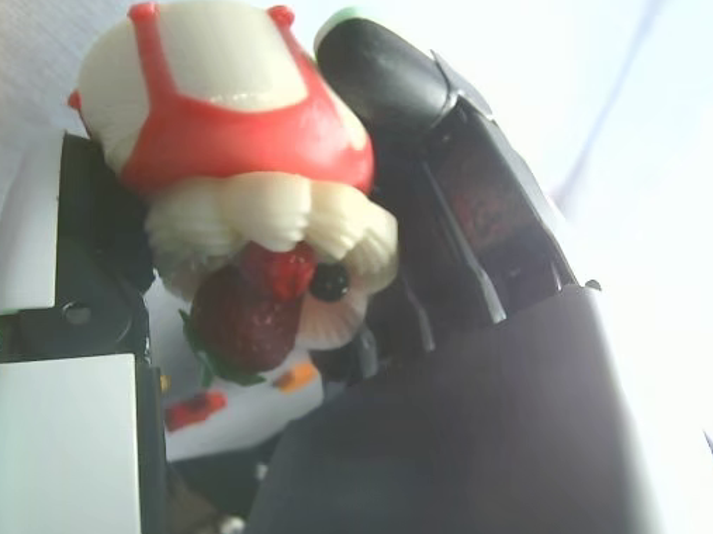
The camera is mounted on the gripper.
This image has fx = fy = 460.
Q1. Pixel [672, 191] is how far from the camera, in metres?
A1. 0.354 metres

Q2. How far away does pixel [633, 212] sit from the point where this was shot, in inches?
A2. 16.0 inches

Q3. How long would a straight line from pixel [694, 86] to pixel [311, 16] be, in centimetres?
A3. 25.5 centimetres

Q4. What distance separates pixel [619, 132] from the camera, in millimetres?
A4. 362 millimetres

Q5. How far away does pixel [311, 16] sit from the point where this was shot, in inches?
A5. 6.4 inches

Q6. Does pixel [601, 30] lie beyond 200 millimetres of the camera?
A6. Yep

